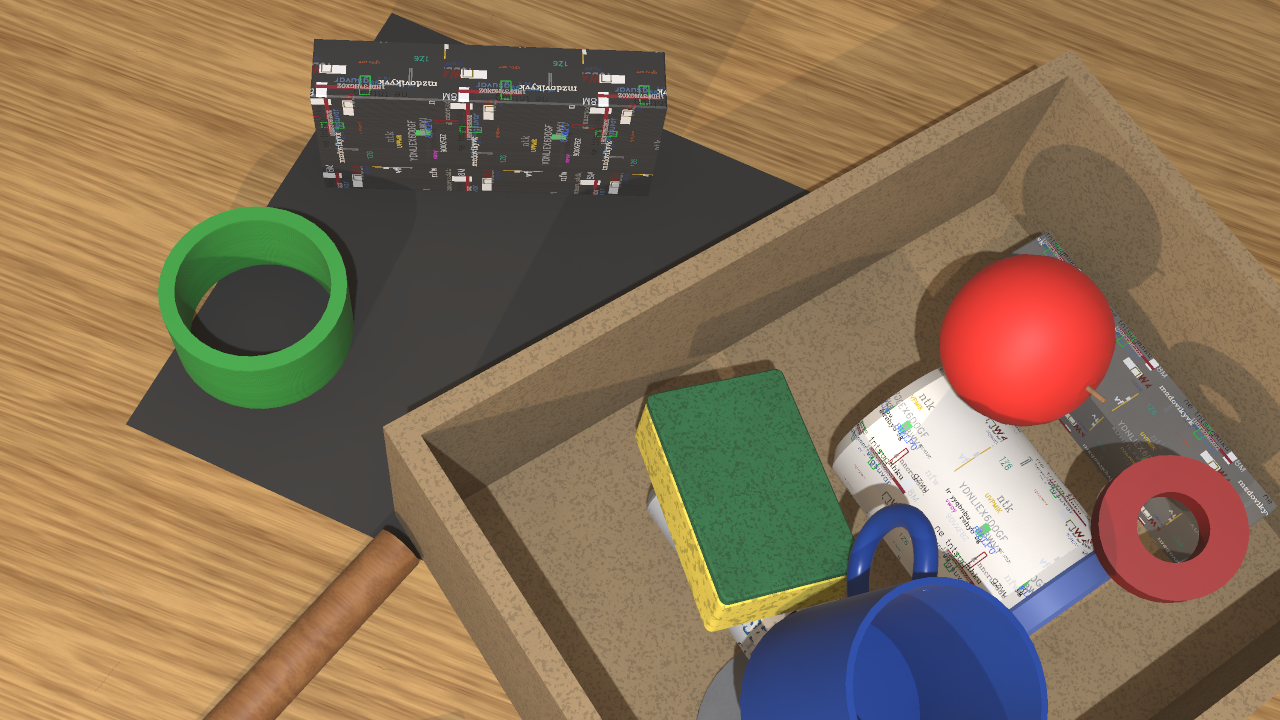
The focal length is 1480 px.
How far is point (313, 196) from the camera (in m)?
0.812
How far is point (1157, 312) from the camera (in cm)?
78.2
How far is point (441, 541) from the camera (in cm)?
65.0
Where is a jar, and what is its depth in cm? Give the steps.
Location: (974, 499)
Endpoints: (886, 400), (1057, 615)
Size in pixels = sqrt((1057 - 886)^2 + (615 - 400)^2) = 275 px
Actual size: about 12.5 cm
Depth = focal length * actual size / size in pixels = 1480 * 12.5 / 275 = 67.3 cm
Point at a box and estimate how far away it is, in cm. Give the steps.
Location: (487, 117)
Endpoints: (313, 112), (663, 125)
Size in pixels = sqrt((663 - 313)^2 + (125 - 112)^2) = 350 px
Actual size: about 17.8 cm
Depth = focal length * actual size / size in pixels = 1480 * 17.8 / 350 = 75.3 cm
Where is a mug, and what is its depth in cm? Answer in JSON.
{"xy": [903, 650], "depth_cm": 65.9}
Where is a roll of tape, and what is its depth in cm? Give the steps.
Location: (235, 252)
Endpoints: (226, 211), (290, 403)
Size in pixels = sqrt((290 - 226)^2 + (403 - 211)^2) = 202 px
Actual size: about 10.2 cm
Depth = focal length * actual size / size in pixels = 1480 * 10.2 / 202 = 74.7 cm
